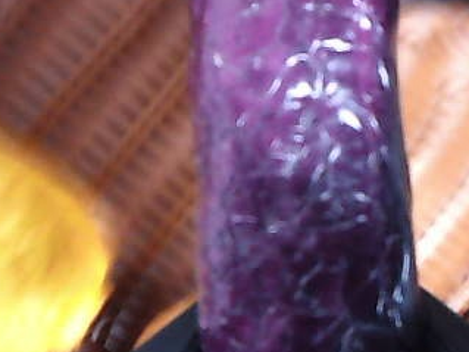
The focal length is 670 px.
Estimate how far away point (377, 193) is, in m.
0.09
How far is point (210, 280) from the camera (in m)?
0.10
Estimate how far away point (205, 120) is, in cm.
9.5
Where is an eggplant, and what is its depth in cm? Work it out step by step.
Pixel: (299, 159)
Edge pixels: (201, 181), (403, 167)
Size in the image = sqrt((403 - 201)^2 + (181 - 167)^2) = 202 px
Physical size: about 2.9 cm
Depth = focal length * physical size / size in the image = 670 * 2.9 / 202 = 9.6 cm
